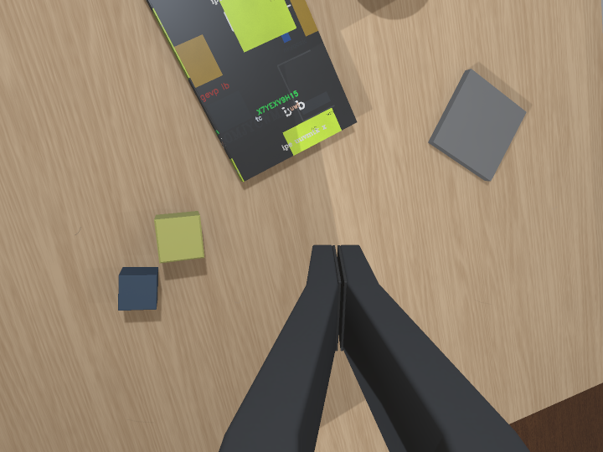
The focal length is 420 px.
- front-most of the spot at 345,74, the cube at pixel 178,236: cube at pixel 178,236
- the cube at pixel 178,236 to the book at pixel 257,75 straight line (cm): 15.6
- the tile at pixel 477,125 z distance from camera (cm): 44.7
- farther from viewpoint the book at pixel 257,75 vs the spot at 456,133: spot at 456,133
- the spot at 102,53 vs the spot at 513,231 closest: spot at 102,53
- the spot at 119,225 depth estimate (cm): 36.8
